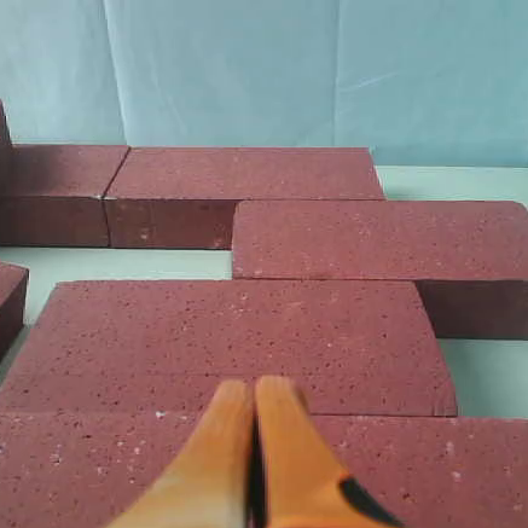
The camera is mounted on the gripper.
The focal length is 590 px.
the brick near 492,277 side relative to gripper (left/right)	right
remaining TCP advance to the brick near 492,277	27 centimeters
